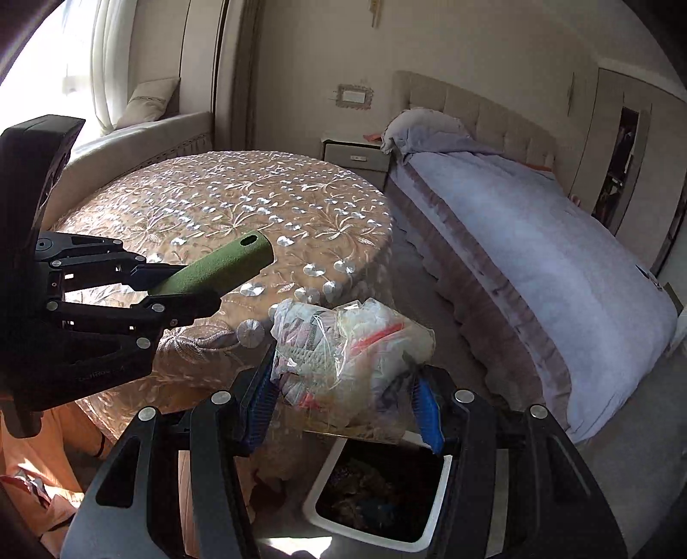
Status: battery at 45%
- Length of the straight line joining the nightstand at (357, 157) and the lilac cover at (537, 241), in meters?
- ~1.284 meters
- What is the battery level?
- The battery is at 45%.
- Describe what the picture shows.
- Black robot grippers are in a bedroom, with one holding a clear plastic bag of mixed waste above an open bin, beside a covered round table and a bed.
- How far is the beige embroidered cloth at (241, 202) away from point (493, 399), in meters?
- ~0.909 meters
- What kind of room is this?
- It looks like a bedroom.
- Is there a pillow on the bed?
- Yes, there is a pillow at the head of the bed.
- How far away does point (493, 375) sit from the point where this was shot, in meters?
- ~0.735 meters
